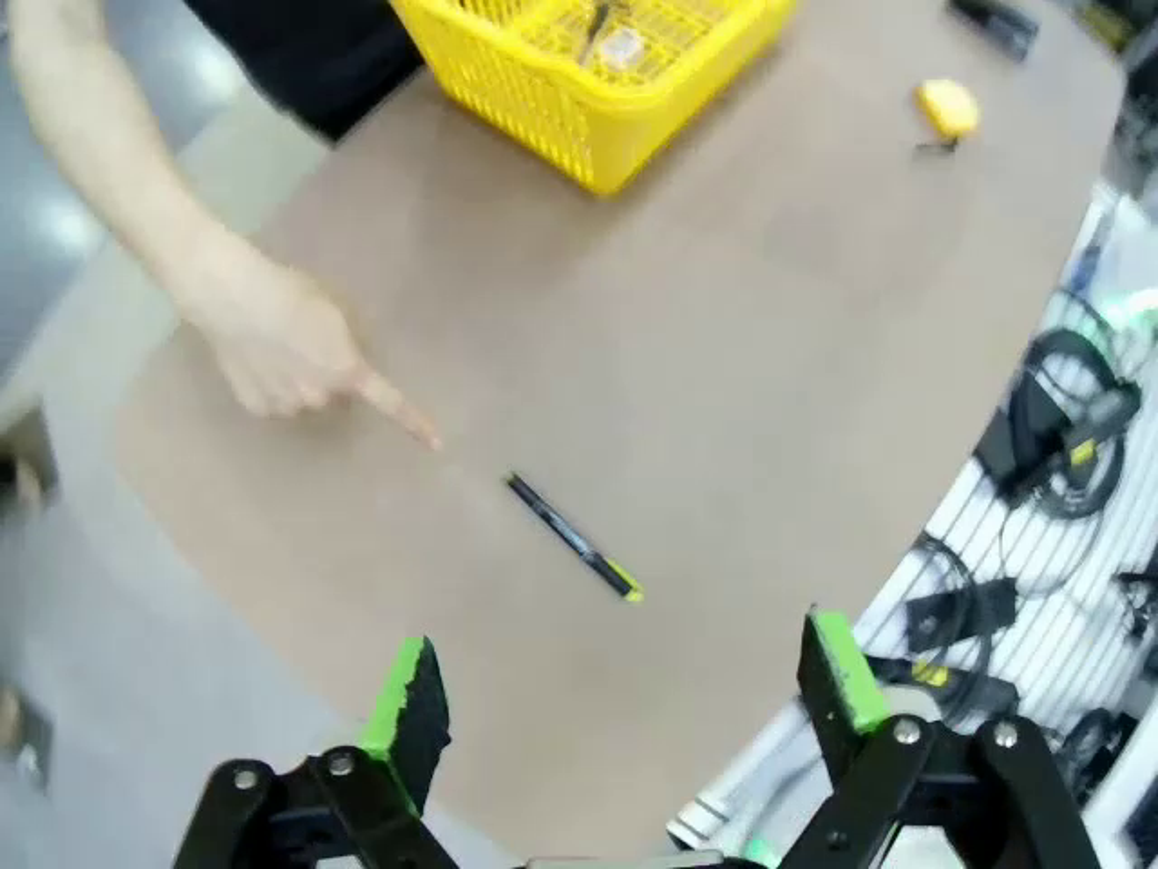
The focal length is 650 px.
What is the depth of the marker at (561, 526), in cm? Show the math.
Actual span ~ 13.4 cm
Endpoints: (508, 477), (641, 600)
Span in pixels = sqrt((641 - 508)**2 + (600 - 477)**2) = 181 px
Depth = focal length * actual span / span in pixels = 650 * 13.4 / 181 = 48.1 cm
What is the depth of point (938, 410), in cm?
49.6
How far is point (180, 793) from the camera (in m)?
1.258
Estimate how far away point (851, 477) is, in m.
0.488
